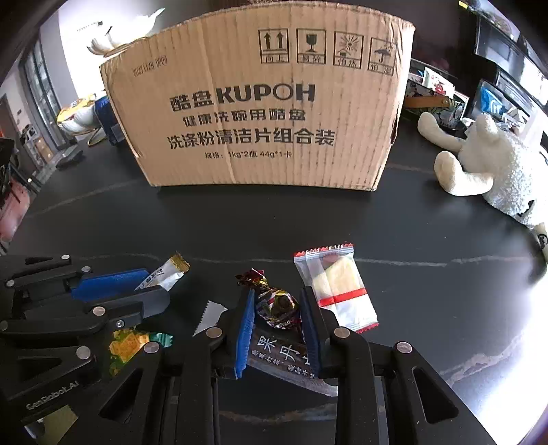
1. Quick one: the foil-wrapped candy at (x=276, y=303) or the black table at (x=308, y=223), which is farther out from the camera?
The black table
2. Depth to the large KUPOH cardboard box at (x=260, y=113), please.
12.7 centimetres
3. At what distance from the camera does point (x=246, y=141) appear?
14.8 centimetres
